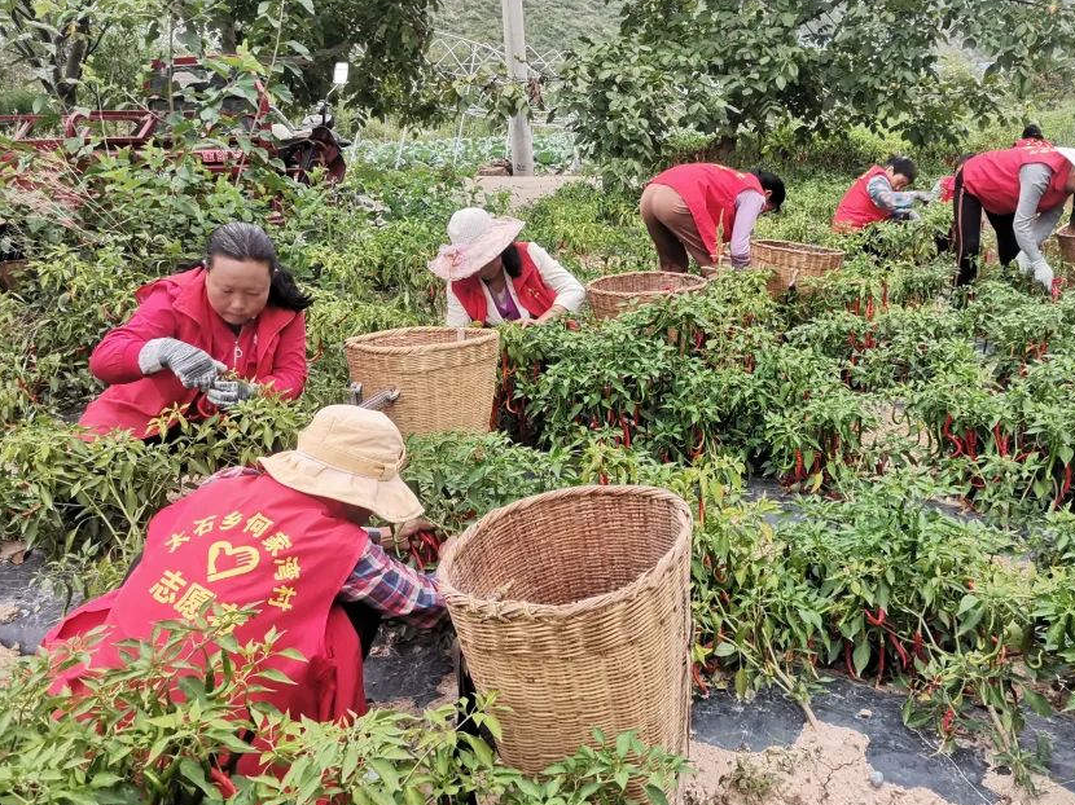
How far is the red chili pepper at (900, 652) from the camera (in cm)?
251.2
